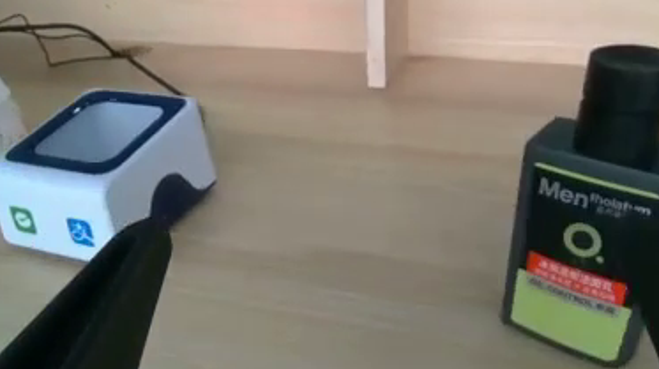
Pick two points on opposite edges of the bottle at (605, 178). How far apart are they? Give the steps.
Physical size ≈ 13.9 cm
Opposite edges: (547, 341), (652, 48)
Size in the image = √((652 - 547)² + (341 - 48)²) = 311 px
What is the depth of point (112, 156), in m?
0.355
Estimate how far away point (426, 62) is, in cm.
61.9
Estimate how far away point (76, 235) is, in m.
0.342
